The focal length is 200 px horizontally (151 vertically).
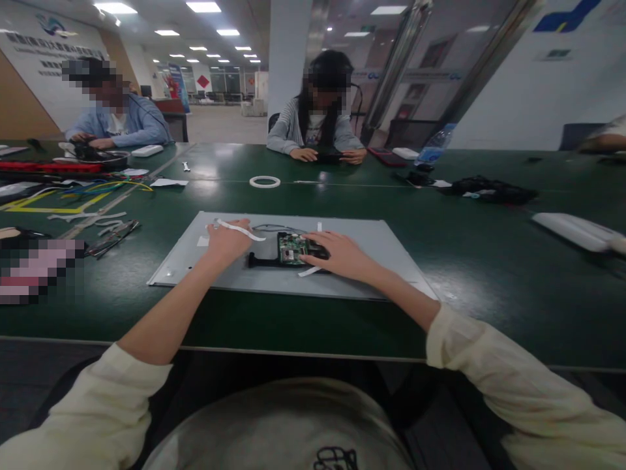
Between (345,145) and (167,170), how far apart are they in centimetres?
88.0

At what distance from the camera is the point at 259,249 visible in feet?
1.247

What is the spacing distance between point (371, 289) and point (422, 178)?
653mm

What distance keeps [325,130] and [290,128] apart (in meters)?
0.207

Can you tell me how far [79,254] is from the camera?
11.86 inches

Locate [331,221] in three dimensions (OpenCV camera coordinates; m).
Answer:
(0.039, -0.043, 0.511)

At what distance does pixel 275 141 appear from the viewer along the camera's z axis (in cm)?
98.1

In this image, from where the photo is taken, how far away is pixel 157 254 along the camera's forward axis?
34.2 cm

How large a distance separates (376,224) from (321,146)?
0.942 m

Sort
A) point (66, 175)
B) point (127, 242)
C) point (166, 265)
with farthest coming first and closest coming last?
point (66, 175)
point (127, 242)
point (166, 265)

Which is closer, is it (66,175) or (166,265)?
(166,265)

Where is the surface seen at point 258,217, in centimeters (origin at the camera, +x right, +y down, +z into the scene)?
(-13.8, -5.8, 49.0)

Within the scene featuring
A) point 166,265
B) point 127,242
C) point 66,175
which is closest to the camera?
point 166,265

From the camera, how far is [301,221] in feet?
1.619

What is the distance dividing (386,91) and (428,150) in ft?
8.505

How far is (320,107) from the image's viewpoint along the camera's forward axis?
1002mm

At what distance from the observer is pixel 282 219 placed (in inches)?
19.44

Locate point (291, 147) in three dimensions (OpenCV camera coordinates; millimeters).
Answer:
(-103, -551, 933)

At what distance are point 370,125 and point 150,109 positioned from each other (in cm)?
291.0

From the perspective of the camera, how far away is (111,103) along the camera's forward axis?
0.783m

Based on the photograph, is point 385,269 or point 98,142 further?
point 98,142

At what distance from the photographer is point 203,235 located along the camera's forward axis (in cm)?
39.4
